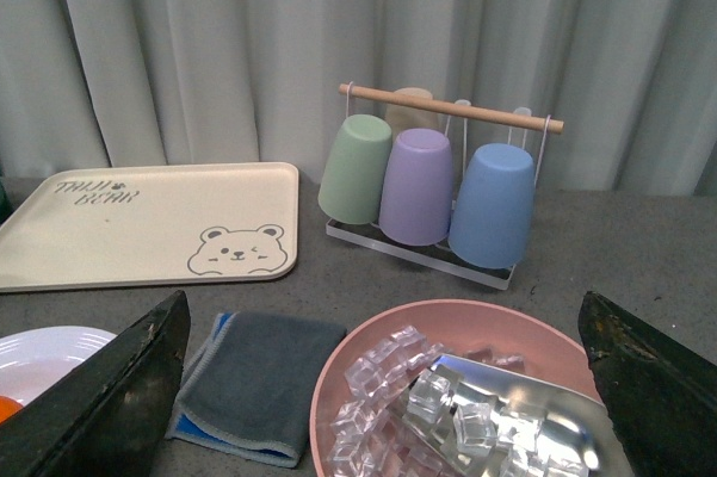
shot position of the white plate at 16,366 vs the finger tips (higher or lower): lower
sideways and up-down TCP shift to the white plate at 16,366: left: 11.2 in, down: 10.3 in
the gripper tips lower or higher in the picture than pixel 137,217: lower
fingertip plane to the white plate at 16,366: 7.9 in
